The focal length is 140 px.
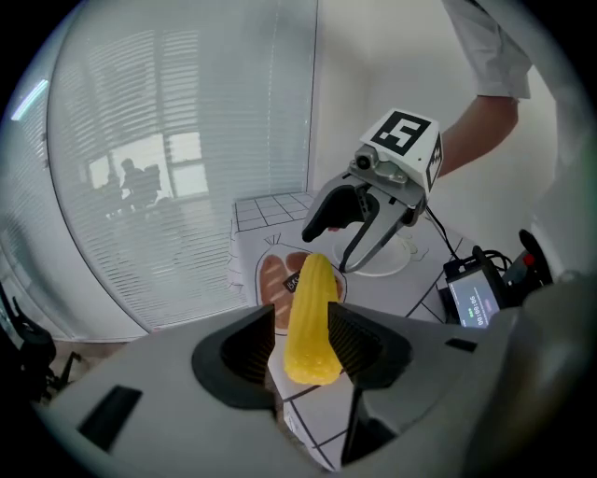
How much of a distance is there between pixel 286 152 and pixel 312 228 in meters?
0.421

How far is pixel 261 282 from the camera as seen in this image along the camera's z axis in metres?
0.193

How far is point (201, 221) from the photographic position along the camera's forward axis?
1.484 feet

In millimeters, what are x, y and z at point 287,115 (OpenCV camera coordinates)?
(-43, -421, 398)

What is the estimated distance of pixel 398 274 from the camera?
0.683 ft

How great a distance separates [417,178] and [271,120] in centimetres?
48.1

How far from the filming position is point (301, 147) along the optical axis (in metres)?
0.484

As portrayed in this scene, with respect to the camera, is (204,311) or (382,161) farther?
(204,311)

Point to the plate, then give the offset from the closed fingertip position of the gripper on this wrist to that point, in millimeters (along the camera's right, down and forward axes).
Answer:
(384, 265), offset (137, -3, 108)

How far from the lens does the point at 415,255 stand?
0.827ft

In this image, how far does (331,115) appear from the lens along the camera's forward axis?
1.480 ft

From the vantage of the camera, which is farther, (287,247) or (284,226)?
(284,226)

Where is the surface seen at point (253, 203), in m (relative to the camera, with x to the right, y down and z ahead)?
(-0.157, -0.112, 0.452)

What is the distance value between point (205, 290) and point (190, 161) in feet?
1.904

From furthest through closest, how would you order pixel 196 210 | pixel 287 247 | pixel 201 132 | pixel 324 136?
1. pixel 324 136
2. pixel 196 210
3. pixel 201 132
4. pixel 287 247

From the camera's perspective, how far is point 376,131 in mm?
128

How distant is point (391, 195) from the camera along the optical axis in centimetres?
13.2

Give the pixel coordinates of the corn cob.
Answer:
(312,316)

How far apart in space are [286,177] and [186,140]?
0.369 meters
